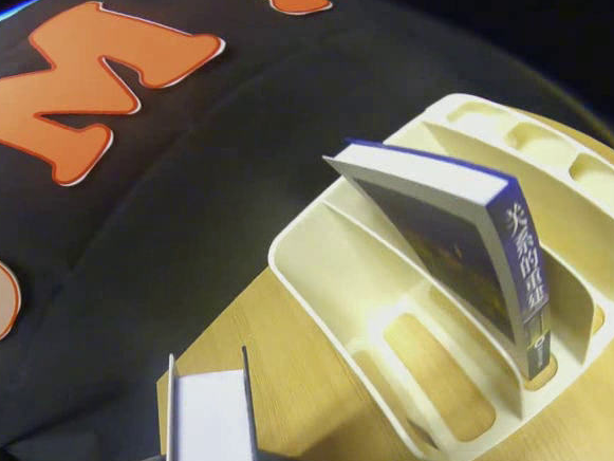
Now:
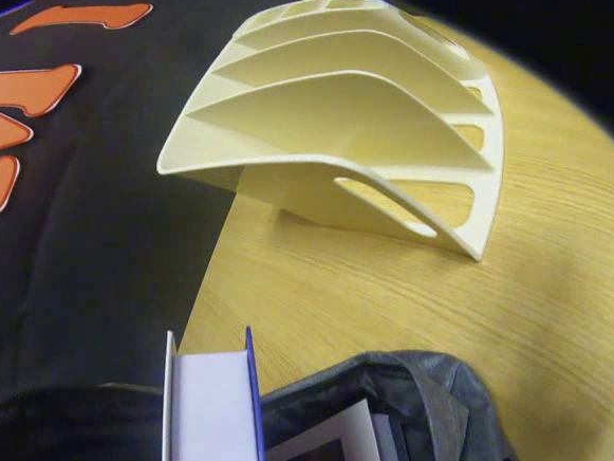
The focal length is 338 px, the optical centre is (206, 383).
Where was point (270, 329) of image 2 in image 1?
[274, 382]
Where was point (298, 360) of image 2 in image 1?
[285, 421]
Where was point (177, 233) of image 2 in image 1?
[229, 248]
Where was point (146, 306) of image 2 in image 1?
[174, 299]
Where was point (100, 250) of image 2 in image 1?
[157, 245]
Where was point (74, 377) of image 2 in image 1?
[88, 341]
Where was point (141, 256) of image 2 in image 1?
[189, 259]
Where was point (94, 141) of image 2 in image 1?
[197, 142]
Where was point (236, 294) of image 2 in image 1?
[257, 330]
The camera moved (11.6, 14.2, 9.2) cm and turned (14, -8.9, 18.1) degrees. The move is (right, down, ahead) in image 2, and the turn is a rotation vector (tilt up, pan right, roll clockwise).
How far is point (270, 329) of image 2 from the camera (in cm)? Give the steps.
Match in image 1: (274, 382)
Lens distortion: too large to triangulate
Depth ≈ 37.5 cm
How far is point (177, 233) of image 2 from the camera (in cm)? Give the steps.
Match in image 1: (229, 248)
Lens distortion: too large to triangulate
Depth ≈ 52.5 cm
